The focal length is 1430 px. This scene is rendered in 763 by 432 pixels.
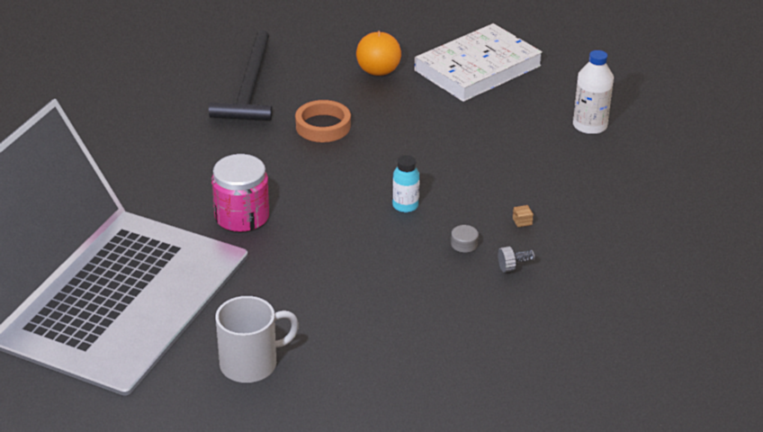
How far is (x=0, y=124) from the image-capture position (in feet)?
8.312

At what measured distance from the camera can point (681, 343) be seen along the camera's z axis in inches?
82.75

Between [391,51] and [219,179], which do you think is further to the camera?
[391,51]

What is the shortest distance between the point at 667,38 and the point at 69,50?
115.8cm

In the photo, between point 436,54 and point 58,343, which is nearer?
point 58,343

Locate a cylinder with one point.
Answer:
(464, 238)

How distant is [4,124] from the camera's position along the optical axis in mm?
2534

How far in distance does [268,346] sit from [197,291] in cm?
21.0

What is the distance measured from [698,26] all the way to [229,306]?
1269 millimetres

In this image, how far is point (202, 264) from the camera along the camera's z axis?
221.5 cm

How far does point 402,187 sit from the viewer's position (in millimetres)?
2316

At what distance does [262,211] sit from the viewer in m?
2.289

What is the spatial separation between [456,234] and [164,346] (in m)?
0.501

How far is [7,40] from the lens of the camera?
2.761 meters

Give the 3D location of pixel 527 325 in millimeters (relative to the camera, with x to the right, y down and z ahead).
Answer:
(218, 163, 2129)

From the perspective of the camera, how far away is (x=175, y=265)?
221.1 cm

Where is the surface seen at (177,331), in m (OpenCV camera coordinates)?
(-0.299, 0.169, 2.092)

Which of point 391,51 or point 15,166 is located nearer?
point 15,166

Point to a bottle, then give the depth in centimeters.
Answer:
(593, 94), 248.3 centimeters
